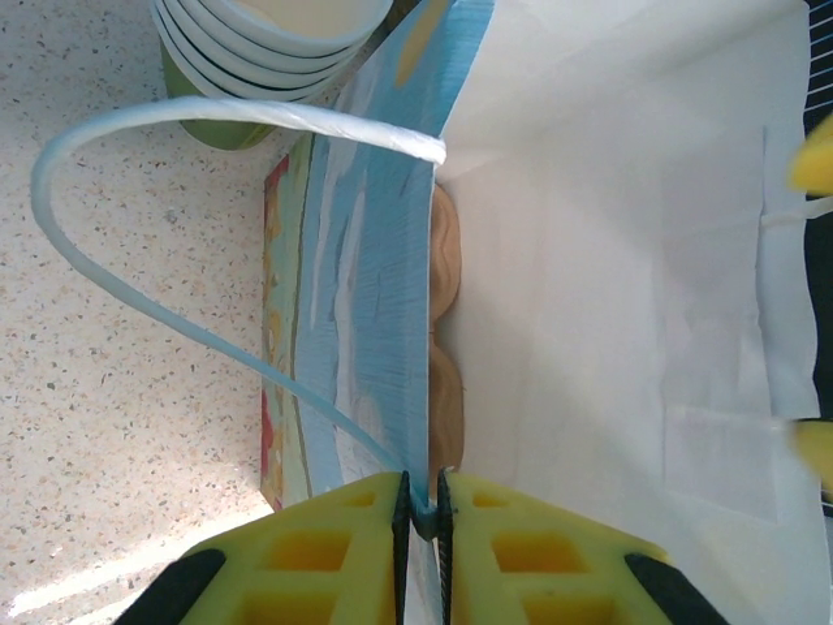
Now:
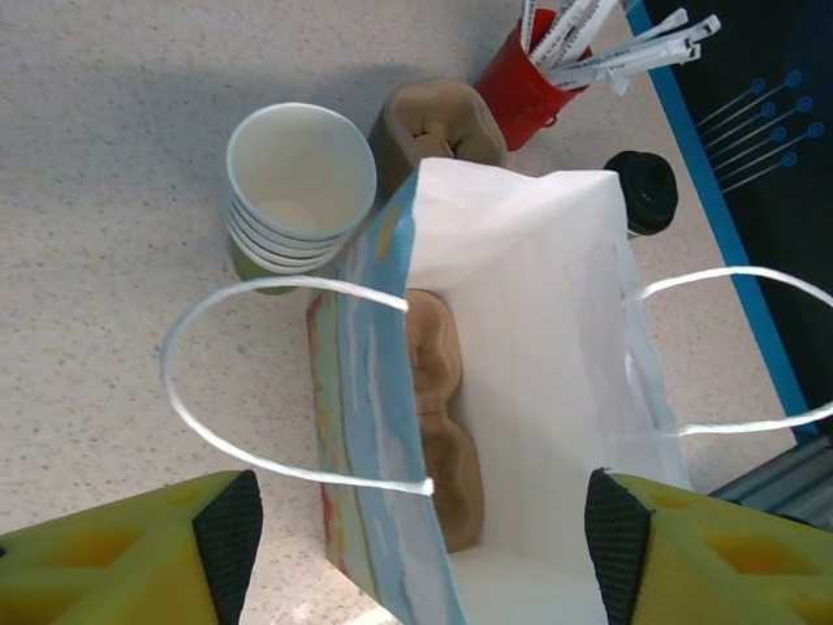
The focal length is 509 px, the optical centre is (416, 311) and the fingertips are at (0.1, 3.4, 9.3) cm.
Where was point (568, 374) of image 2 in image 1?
[625, 314]
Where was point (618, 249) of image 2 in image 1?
[772, 137]
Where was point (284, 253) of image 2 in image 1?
[244, 74]
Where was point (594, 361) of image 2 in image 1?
[677, 302]
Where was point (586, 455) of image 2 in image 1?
[630, 425]
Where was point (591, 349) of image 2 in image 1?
[676, 285]
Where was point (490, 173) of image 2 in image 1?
out of view
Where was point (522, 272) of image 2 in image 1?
[577, 164]
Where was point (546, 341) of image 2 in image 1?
[597, 265]
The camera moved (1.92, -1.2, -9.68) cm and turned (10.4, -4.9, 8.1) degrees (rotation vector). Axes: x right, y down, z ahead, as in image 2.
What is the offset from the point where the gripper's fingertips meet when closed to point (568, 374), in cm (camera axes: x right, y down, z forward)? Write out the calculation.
Same point in image 1: (625, 314)
Lens distortion: small
Without the rotation = (625, 314) rotated by (-10.4, 4.9, -8.1) degrees = (686, 375)
Disparity in x = 686 - 568 = 118 px
Pixels from centre = 686 - 416 = 270 px
Depth = (focal length * move right - pixels from centre * move ahead) / disparity = (509 * 1.92 - 270 * (-9.68)) / 118 = (977.28 - (-2613.6)) / 118 = 3590.88 / 118 = 30.4 cm
Right of the camera = (x - centre x) * depth / focal length = (568 - 416) * 30.4 / 509 = 9.1 cm
Down from the camera = (y - centre y) * depth / focal length = (374 - 311) * 30.4 / 509 = 3.8 cm
From the fingertips = (right, down, depth) - fingertips = (9.1, 3.8, 30.4) - (0.1, 3.4, 9.3) = (9.0, 0.4, 21.1) cm
Is that point where the fingertips would close? no
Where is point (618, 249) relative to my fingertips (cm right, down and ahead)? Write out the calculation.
Same point in image 1: (772, 137)
Lens distortion: small
Without the rotation = (772, 137) rotated by (-10.4, 4.9, -8.1) degrees = (796, 176)
Disparity in x = 796 - 618 = 178 px
Pixels from centre = 796 - 416 = 380 px
Depth = (focal length * move right - pixels from centre * move ahead) / disparity = (509 * 1.92 - 380 * (-9.68)) / 178 = (977.28 - (-3678.4)) / 178 = 4655.68 / 178 = 26.2 cm
Right of the camera = (x - centre x) * depth / focal length = (618 - 416) * 26.2 / 509 = 10.4 cm
Down from the camera = (y - centre y) * depth / focal length = (249 - 311) * 26.2 / 509 = -3.2 cm
From the fingertips = (right, down, depth) - fingertips = (10.4, -3.2, 26.2) - (0.1, 3.4, 9.3) = (10.3, -6.6, 16.9) cm
Is that point where the fingertips would close? no
